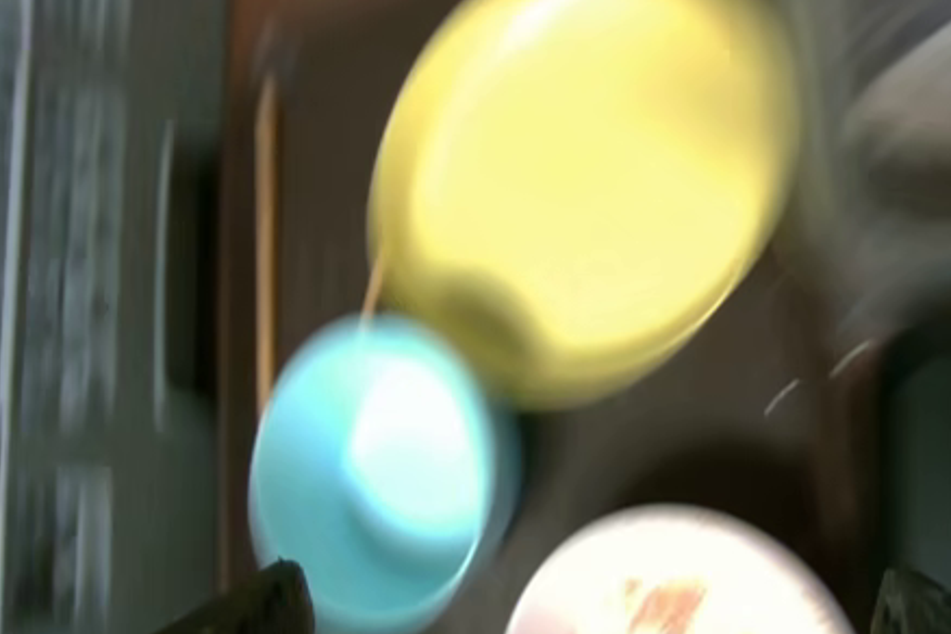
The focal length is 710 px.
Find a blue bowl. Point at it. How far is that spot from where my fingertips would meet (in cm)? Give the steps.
Where the fingertips would meet: pixel (583, 627), depth ≈ 9.5 cm
Blue bowl: pixel (385, 465), depth ≈ 32.7 cm
Forward = object depth - fingertip depth = 32.7 - 9.5 = 23.2 cm
Right of the fingertips ≈ -9.2 cm
Down from the fingertips ≈ 1.0 cm
Total distance = sqrt(forward^2 + right^2 + down^2) = sqrt(23.2^2 + (-9.2)^2 + 1.0^2) = 25.0 cm
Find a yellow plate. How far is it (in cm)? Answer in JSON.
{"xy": [593, 133], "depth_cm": 30.2}
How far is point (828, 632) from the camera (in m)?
0.231
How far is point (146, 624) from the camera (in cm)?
33.8
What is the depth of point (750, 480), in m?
0.265
